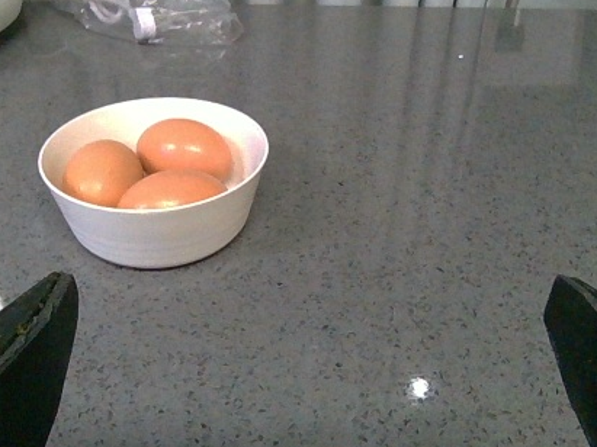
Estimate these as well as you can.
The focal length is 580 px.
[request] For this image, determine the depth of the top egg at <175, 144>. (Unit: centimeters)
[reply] 32.7 centimeters
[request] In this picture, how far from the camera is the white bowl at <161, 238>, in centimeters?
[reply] 26.9 centimeters
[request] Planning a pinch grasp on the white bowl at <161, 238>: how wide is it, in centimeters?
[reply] 10.7 centimeters
